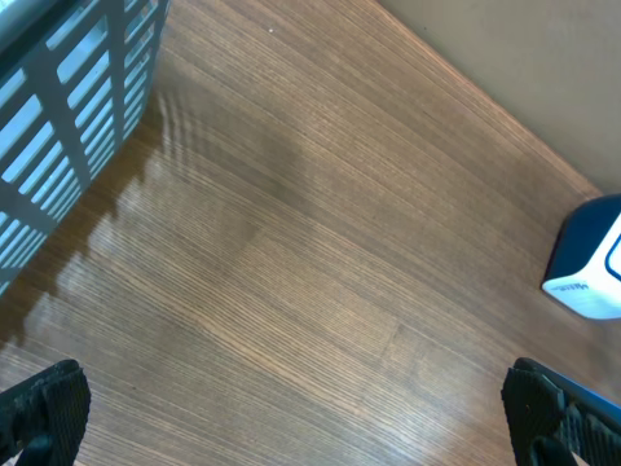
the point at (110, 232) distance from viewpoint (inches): 13.0
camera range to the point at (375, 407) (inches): 15.1
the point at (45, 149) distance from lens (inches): 6.4
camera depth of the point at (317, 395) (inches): 14.5
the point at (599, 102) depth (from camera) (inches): 17.1
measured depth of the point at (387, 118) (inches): 17.1
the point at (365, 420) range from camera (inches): 14.9
